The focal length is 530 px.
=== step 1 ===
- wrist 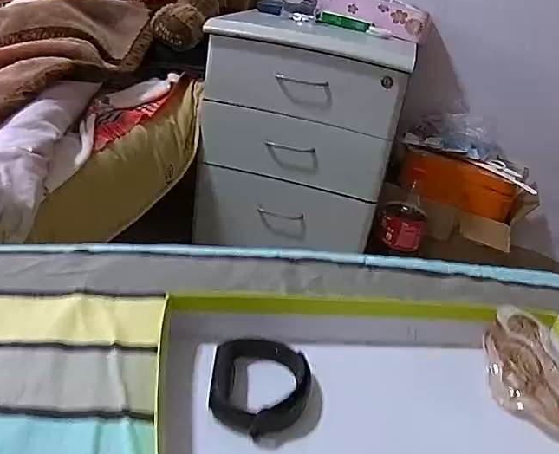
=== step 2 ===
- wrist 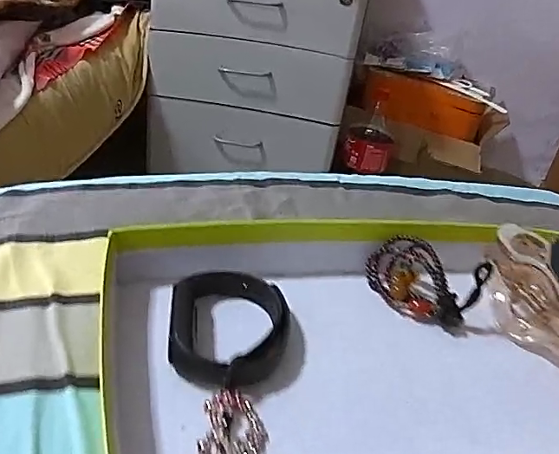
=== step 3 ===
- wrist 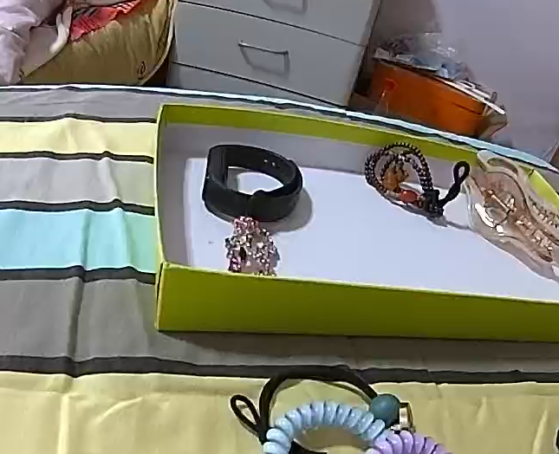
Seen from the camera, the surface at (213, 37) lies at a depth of 106 centimetres.
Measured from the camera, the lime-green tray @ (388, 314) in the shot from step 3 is 22 centimetres away.
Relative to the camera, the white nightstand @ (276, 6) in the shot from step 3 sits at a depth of 100 centimetres.
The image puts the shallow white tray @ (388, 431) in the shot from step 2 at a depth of 21 centimetres.
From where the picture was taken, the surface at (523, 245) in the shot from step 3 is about 32 centimetres away.
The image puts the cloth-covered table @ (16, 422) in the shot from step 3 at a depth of 16 centimetres.
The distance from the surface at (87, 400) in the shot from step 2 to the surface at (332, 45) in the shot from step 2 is 86 centimetres.
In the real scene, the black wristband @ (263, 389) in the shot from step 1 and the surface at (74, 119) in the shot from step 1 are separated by 71 centimetres, point to point.
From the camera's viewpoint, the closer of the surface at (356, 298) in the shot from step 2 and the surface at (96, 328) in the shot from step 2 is the surface at (96, 328) in the shot from step 2.
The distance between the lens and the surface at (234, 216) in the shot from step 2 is 32 centimetres.
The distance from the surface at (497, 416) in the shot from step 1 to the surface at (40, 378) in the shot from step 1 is 28 centimetres.
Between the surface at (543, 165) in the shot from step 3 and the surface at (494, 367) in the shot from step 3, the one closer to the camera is the surface at (494, 367) in the shot from step 3.
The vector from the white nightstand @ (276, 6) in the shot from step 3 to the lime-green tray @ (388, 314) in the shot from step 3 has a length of 91 centimetres.
